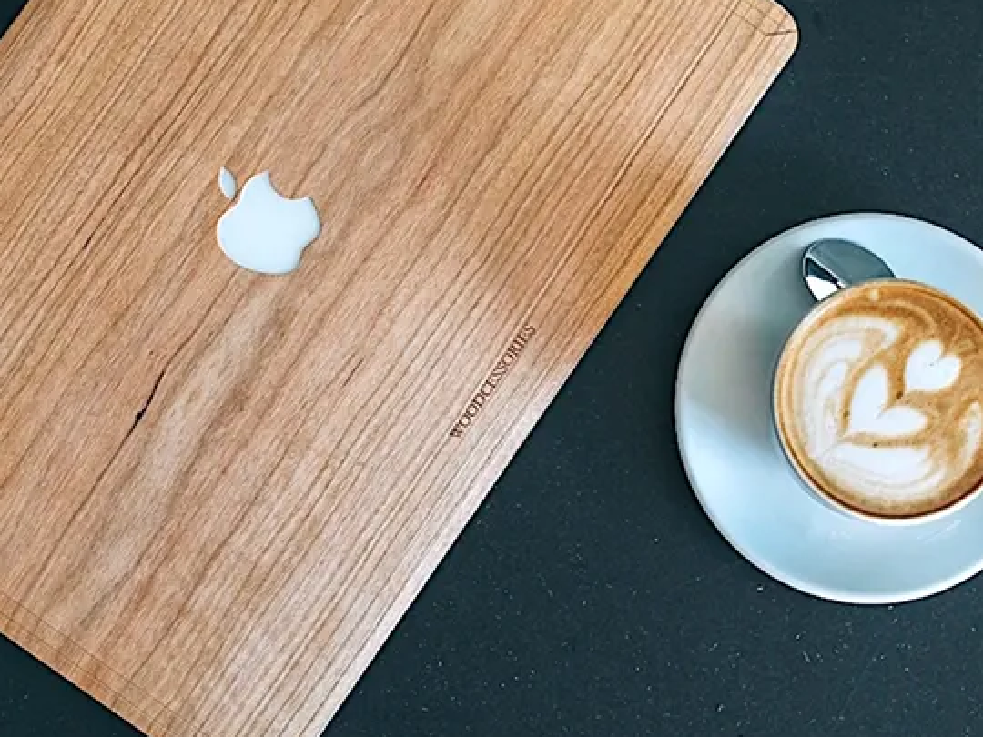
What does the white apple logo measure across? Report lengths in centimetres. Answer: My estimate is 3.5 centimetres.
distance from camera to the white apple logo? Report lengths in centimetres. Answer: The depth is 89.7 centimetres.
